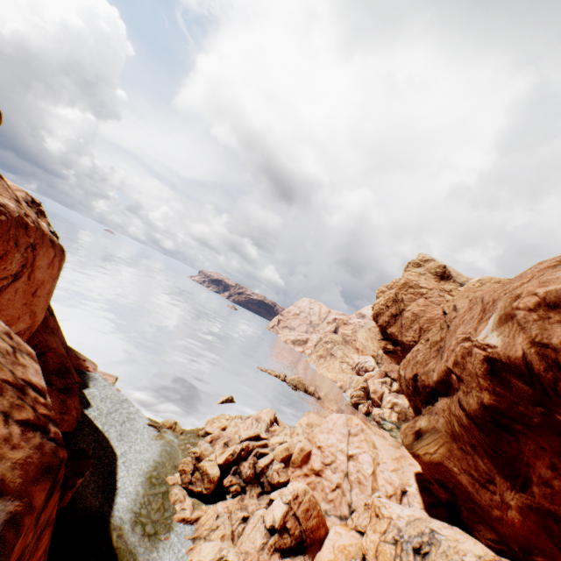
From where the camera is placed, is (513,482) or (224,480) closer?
(513,482)

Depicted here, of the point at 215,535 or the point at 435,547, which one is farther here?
the point at 215,535

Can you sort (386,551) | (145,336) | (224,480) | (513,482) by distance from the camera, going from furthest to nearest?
1. (145,336)
2. (224,480)
3. (386,551)
4. (513,482)

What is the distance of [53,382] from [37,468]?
22.6 metres

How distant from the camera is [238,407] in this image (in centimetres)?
4319

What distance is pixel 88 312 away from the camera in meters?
51.2

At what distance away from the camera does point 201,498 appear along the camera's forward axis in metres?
21.9

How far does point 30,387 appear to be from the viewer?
420 centimetres

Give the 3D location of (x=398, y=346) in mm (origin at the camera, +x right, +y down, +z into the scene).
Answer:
(22040, 12372, 52438)

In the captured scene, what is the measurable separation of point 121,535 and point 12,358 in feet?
58.7

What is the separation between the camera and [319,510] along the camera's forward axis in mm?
19547

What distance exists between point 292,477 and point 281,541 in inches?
271

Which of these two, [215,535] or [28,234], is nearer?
[28,234]

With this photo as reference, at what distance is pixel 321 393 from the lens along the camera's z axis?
76.3 m

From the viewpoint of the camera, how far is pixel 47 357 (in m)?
22.0

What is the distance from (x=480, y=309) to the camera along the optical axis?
609 inches

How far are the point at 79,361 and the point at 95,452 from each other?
14400 millimetres

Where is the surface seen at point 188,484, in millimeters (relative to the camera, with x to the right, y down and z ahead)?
(-7087, 15769, 21703)

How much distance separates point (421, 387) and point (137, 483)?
21.1 meters

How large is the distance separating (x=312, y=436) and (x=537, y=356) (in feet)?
64.8

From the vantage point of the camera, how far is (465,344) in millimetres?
14461

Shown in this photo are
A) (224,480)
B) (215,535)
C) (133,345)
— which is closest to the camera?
(215,535)

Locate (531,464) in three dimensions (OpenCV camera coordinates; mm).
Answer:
(10793, 7892, 12055)
